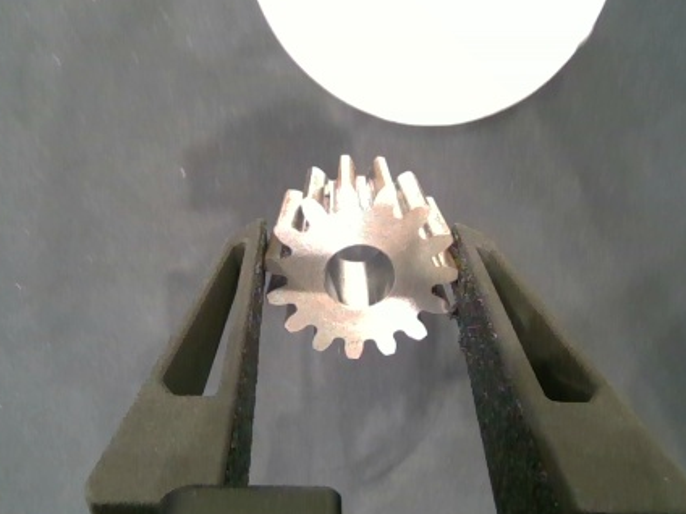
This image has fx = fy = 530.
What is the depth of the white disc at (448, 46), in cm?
20.1
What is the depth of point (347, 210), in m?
0.108
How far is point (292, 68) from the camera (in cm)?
19.3
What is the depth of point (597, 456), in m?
0.069
